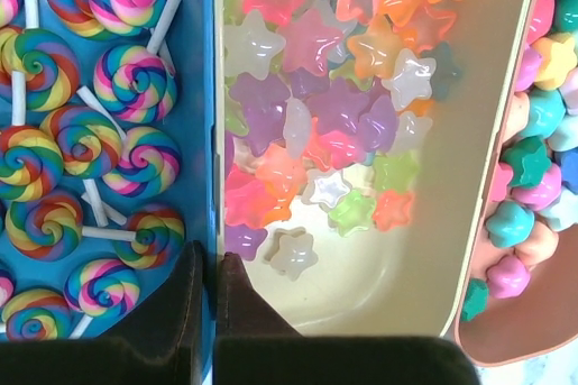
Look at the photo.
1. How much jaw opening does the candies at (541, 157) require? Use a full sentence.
Edge to edge, the candies at (541, 157) spans 0.7 inches.
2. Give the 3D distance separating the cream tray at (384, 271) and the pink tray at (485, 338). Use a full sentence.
Measured point to point, the cream tray at (384, 271) and the pink tray at (485, 338) are 2.5 inches apart.
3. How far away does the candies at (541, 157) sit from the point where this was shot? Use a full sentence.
The distance from the camera to the candies at (541, 157) is 7.8 inches.
